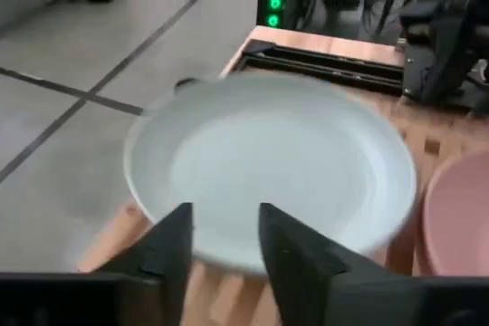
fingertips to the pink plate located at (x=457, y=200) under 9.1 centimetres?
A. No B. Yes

A.

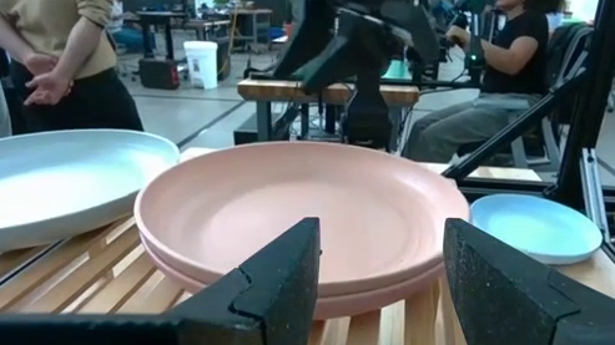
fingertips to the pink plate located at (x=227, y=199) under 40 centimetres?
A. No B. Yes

B.

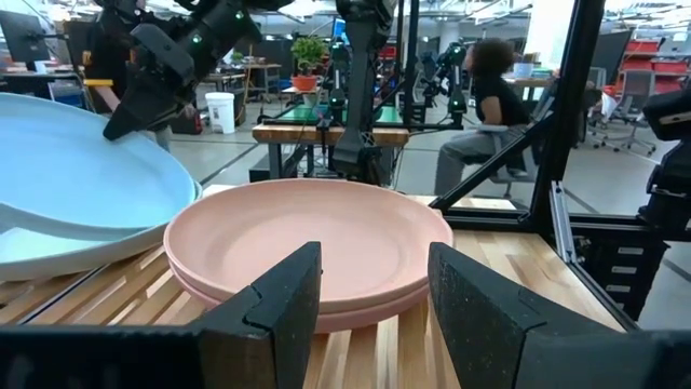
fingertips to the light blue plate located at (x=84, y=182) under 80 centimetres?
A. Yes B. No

A.

